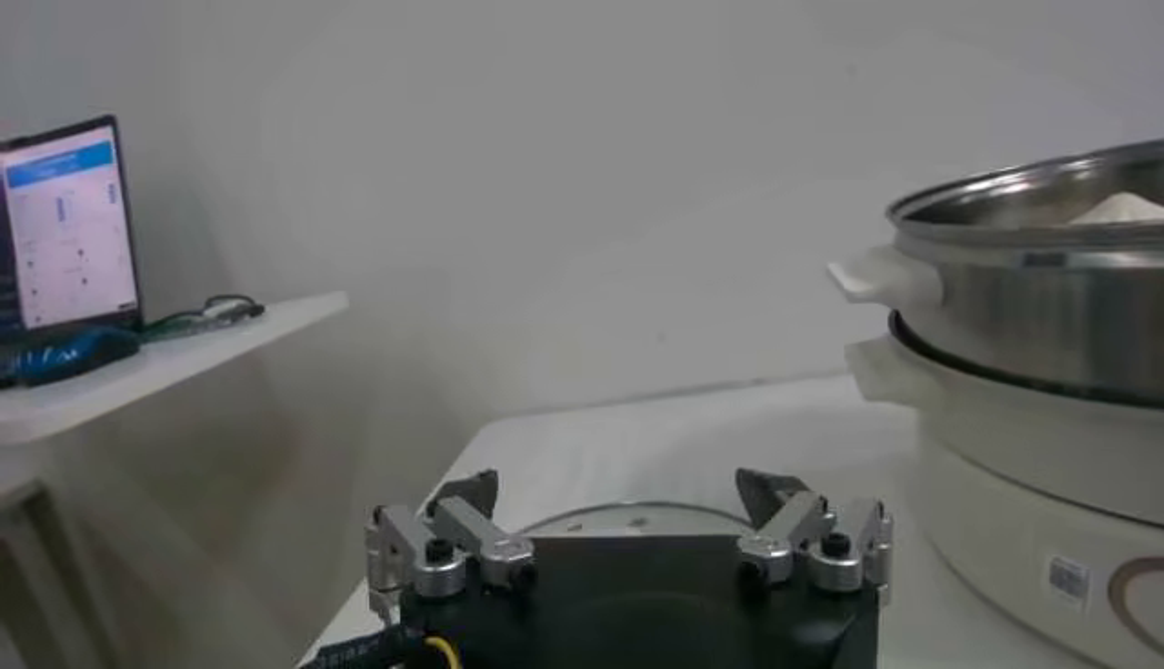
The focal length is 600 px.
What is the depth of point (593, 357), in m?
0.743
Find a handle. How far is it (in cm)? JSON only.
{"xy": [883, 277], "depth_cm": 32.1}
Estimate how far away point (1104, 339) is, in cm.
23.7
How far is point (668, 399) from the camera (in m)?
0.729
